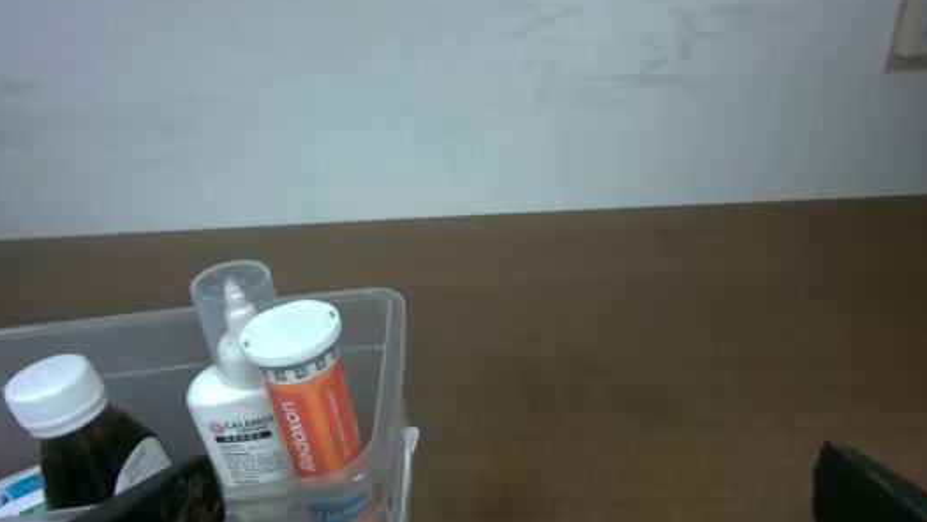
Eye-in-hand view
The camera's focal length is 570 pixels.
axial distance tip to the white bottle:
11.8 centimetres
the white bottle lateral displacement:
left: 11.0 centimetres
